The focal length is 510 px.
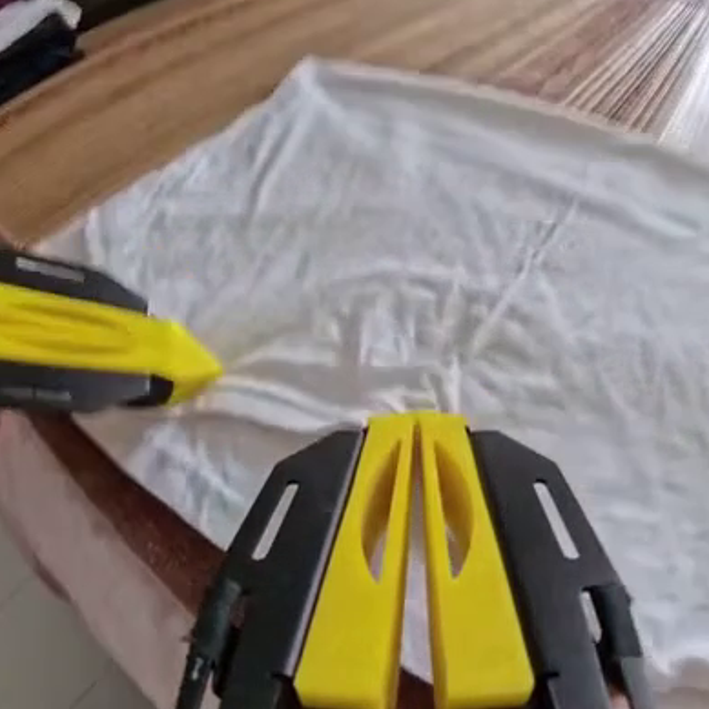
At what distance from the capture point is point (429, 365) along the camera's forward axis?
25.8 cm

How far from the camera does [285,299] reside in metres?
0.30

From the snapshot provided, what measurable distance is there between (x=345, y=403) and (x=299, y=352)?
4.1cm

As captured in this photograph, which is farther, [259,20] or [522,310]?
[259,20]

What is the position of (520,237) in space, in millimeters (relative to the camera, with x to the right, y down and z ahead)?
(105, -75, 311)

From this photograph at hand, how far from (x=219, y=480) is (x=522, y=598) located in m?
0.19

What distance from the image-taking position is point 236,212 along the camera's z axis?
0.36 metres

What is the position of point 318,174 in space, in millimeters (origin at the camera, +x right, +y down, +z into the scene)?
(-30, -137, 380)

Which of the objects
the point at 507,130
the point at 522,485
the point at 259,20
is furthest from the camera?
the point at 259,20

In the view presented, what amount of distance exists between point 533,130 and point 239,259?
264 millimetres

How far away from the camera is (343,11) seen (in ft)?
2.23

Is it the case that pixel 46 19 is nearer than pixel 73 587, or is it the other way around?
pixel 73 587

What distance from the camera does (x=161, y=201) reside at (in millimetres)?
382

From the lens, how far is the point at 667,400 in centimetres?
22.7

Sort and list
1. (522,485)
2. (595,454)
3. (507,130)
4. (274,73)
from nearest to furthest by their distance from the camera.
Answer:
1. (522,485)
2. (595,454)
3. (507,130)
4. (274,73)

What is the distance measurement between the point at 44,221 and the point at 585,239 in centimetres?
43.4

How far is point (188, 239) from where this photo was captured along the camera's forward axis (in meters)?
0.35

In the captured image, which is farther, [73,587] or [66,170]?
[66,170]

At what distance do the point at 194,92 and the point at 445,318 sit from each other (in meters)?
0.45

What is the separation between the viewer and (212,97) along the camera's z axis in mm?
514

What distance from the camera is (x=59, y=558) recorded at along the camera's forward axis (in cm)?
26.5

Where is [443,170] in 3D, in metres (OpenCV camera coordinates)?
(0.065, -0.138, 0.365)

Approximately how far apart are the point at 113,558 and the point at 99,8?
131.9 cm
